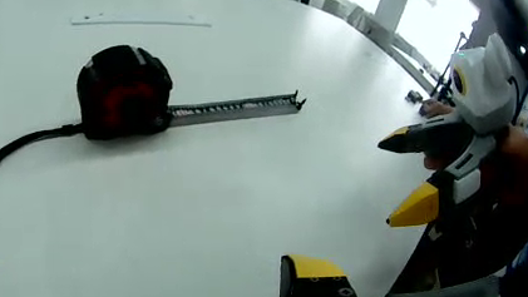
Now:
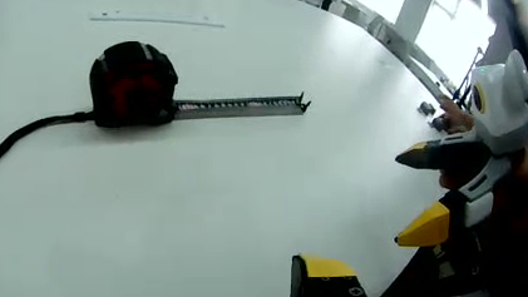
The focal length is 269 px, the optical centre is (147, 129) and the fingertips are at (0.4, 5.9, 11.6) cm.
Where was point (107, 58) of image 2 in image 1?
[95, 65]
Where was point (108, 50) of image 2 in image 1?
[96, 56]
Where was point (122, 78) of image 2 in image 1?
[114, 85]
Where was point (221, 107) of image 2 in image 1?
[216, 110]
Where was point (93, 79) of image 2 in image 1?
[81, 88]
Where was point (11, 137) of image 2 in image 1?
out of view
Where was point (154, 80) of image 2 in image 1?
[148, 86]
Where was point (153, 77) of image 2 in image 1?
[147, 83]
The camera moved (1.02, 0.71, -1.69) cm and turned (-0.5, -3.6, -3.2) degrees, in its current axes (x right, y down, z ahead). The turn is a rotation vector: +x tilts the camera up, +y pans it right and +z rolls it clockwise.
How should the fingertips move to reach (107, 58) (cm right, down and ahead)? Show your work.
Match in image 1: (95, 65)
Lens distortion: small
Without the rotation = (95, 65) rotated by (0.5, 3.6, 3.2) degrees = (116, 61)
Parallax in x = 116 - 107 = 9 px, too small to triangulate
Depth by eye ≈ 24.7 cm
Right of the camera ≈ -3.8 cm
Down from the camera ≈ -6.7 cm
From the fingertips = (right, down, depth) - fingertips = (-3.8, -6.7, 24.7) - (0.4, 5.9, 11.6) = (-4.2, -12.6, 13.1) cm
If I closed now, would that point be between the fingertips? no
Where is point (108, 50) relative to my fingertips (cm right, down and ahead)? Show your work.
Match in image 1: (96, 56)
Lens distortion: small
Without the rotation = (96, 56) rotated by (0.5, 3.6, 3.2) degrees = (117, 52)
Parallax in x = 117 - 108 = 9 px, too small to triangulate
Depth by eye ≈ 25.2 cm
Right of the camera ≈ -3.8 cm
Down from the camera ≈ -7.7 cm
From the fingertips = (right, down, depth) - fingertips = (-3.8, -7.7, 25.2) - (0.4, 5.9, 11.6) = (-4.2, -13.6, 13.6) cm
If I closed now, would that point be between the fingertips? no
